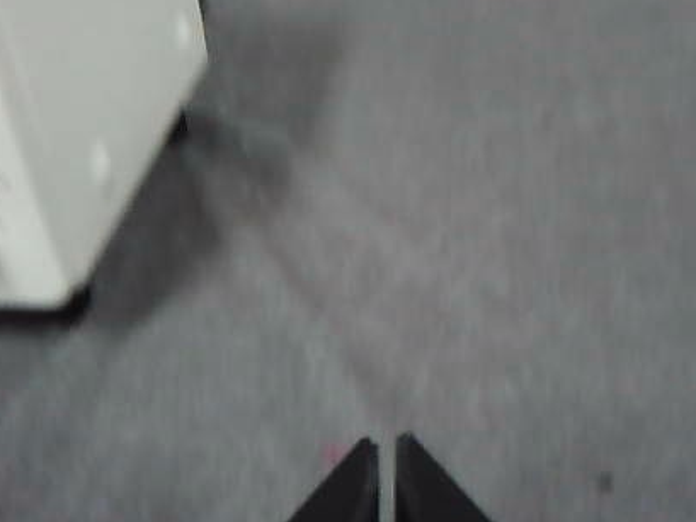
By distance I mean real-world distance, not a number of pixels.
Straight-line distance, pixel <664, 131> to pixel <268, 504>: 30.6 centimeters.
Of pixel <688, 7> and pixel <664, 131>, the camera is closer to pixel <664, 131>.
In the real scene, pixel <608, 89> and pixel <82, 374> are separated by 34.4 centimeters, point to point.
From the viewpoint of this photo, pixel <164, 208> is 36.9 centimeters away.
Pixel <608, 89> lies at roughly 46.3 centimeters from the camera.
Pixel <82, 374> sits 28.3 centimeters from the camera.
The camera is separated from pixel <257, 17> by 56.5 centimeters.
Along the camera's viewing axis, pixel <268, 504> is 23.8 centimeters out.
